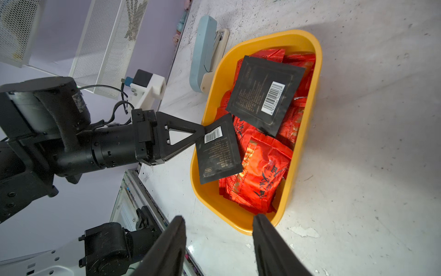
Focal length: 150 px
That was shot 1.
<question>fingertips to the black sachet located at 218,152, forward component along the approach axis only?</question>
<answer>13.9 centimeters</answer>
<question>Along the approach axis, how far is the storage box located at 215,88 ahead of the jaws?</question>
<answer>22.1 centimeters</answer>
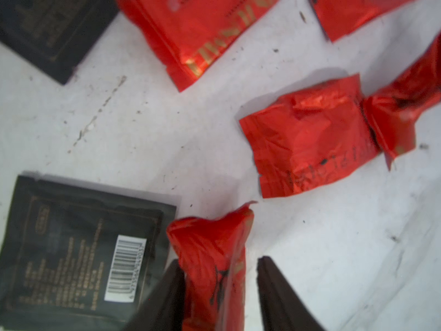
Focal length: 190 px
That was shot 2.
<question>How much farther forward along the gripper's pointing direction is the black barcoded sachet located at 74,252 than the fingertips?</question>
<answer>1.0 centimeters</answer>
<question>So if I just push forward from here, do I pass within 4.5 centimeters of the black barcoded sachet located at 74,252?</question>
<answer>no</answer>
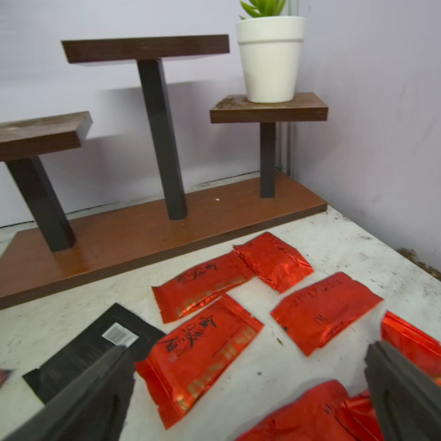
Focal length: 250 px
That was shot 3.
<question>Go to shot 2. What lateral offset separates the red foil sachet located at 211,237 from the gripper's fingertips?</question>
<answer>left by 0.4 centimeters</answer>
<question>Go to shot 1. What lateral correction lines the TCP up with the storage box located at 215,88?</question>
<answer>left by 0.6 centimeters</answer>
